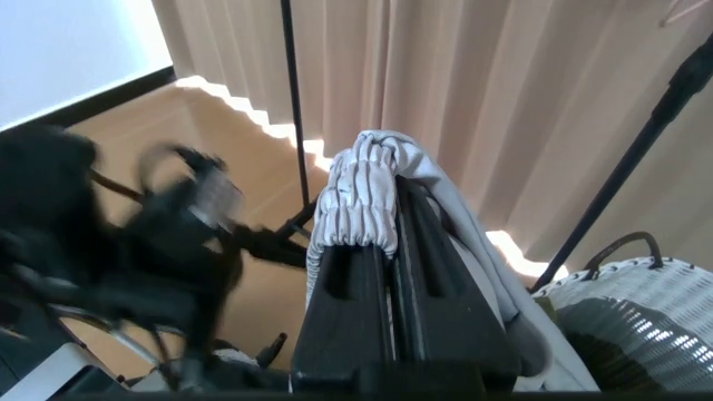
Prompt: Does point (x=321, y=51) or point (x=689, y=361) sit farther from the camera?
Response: Point (x=321, y=51)

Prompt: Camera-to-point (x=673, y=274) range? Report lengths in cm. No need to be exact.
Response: 67cm

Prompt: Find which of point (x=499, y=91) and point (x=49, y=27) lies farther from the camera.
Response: Point (x=49, y=27)

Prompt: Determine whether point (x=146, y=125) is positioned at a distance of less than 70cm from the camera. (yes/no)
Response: No

